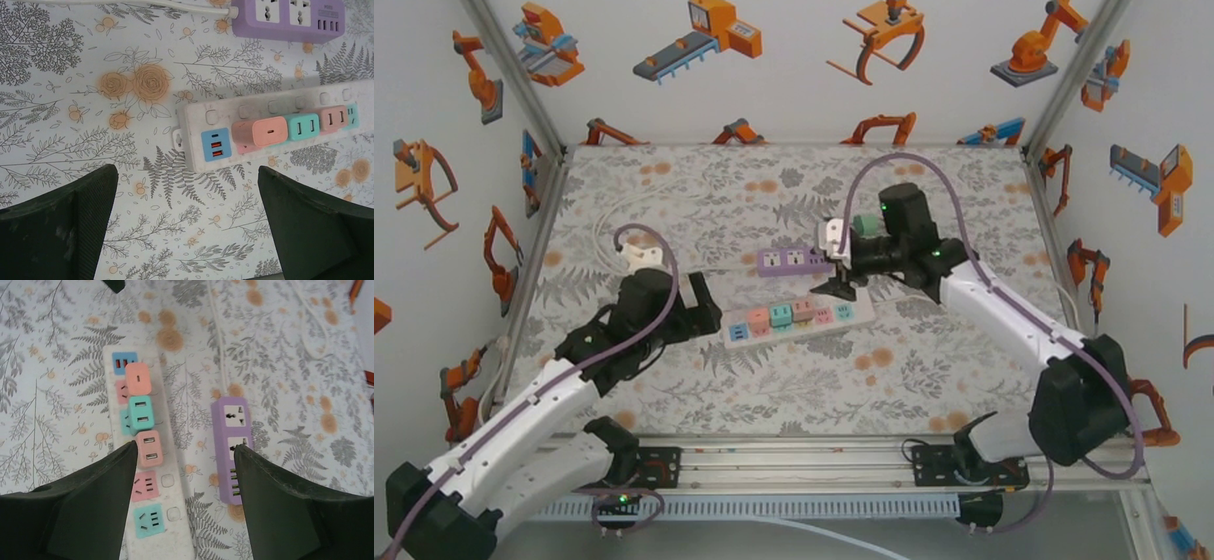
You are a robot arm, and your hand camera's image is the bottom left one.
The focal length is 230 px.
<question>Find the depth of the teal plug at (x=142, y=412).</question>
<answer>The camera is 26 centimeters from the teal plug at (x=142, y=412).</answer>
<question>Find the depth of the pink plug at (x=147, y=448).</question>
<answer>The camera is 25 centimeters from the pink plug at (x=147, y=448).</answer>
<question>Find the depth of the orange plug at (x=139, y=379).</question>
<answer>The camera is 28 centimeters from the orange plug at (x=139, y=379).</answer>
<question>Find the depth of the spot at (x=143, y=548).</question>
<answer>The camera is 27 centimeters from the spot at (x=143, y=548).</answer>
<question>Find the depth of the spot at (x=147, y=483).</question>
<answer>The camera is 29 centimeters from the spot at (x=147, y=483).</answer>
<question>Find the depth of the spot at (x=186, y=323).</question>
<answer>The camera is 40 centimeters from the spot at (x=186, y=323).</answer>
